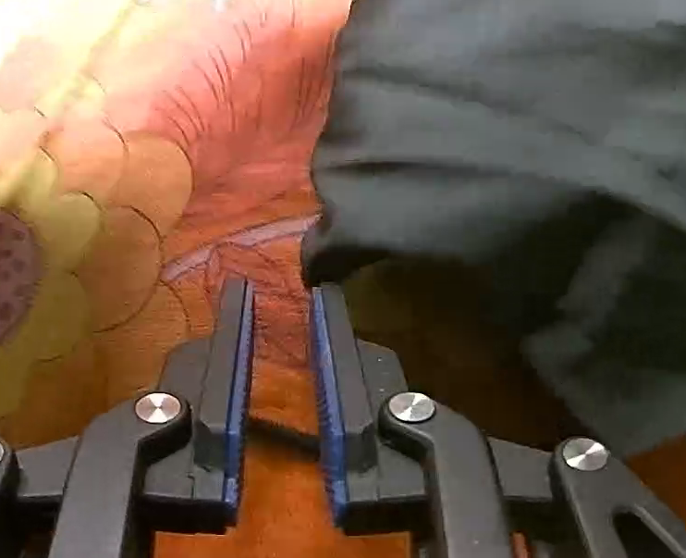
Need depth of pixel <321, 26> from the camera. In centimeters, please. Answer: about 19.0 cm
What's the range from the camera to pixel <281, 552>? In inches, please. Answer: about 5.1 in
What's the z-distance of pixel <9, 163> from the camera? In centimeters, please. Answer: about 18.6 cm
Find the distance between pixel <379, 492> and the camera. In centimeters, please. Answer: about 7.4 cm
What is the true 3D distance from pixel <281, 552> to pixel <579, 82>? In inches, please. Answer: about 5.5 in
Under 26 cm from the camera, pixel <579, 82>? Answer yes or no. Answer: yes
